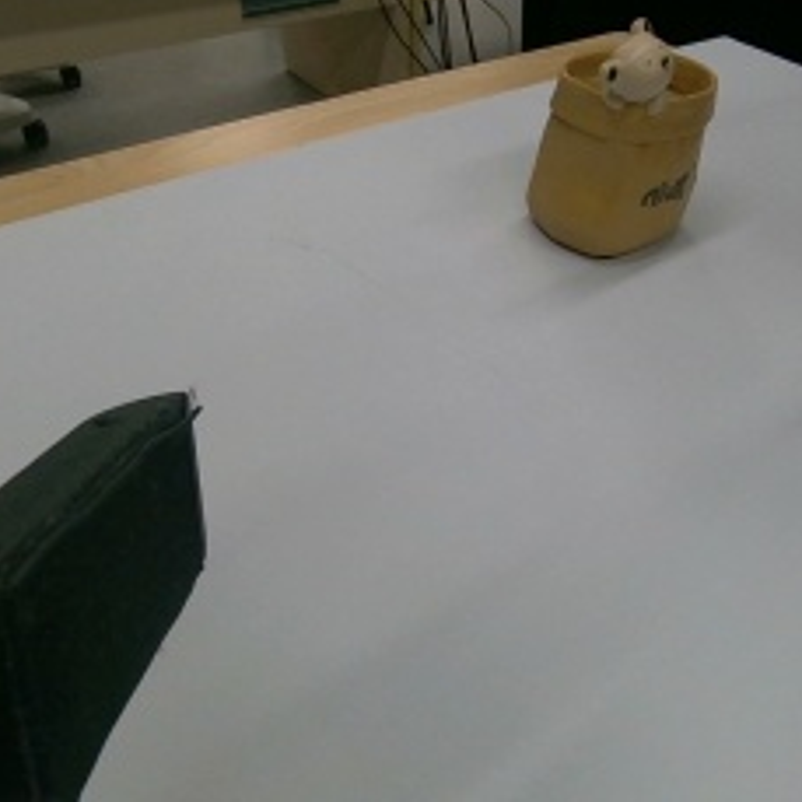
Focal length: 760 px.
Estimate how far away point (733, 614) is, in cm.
22.9
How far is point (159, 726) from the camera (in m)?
0.20
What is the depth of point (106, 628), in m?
0.07
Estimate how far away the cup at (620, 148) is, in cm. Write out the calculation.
True size ≈ 10.0 cm
Edges: (592, 257), (651, 33)
Size in pixels = √((651 − 592)² + (257 − 33)²) = 232 px
Depth = focal length × true size / size in pixels = 760 × 10.0 / 232 = 32.8 cm
